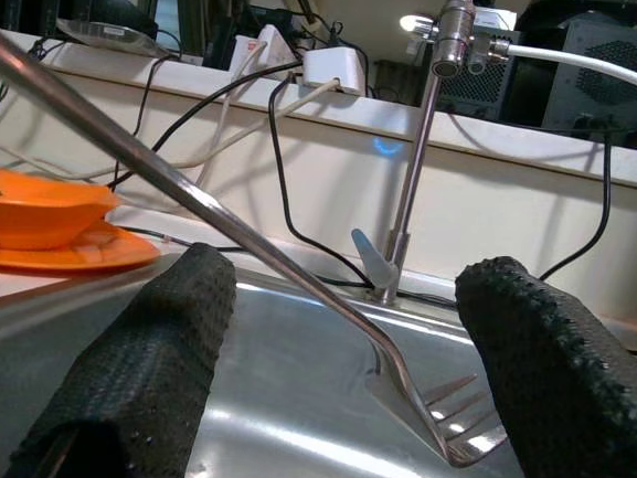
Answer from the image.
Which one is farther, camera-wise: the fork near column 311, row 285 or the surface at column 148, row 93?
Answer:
The surface at column 148, row 93 is more distant.
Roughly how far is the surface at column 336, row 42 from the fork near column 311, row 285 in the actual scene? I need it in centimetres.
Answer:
Roughly 48.0 cm.
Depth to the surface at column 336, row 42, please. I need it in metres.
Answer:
It's about 0.523 m away.
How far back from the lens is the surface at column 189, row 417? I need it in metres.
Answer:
It's 0.072 m away.
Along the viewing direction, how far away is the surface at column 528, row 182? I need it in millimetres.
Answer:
It's about 529 mm away.
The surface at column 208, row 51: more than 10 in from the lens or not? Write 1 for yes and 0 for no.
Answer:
1
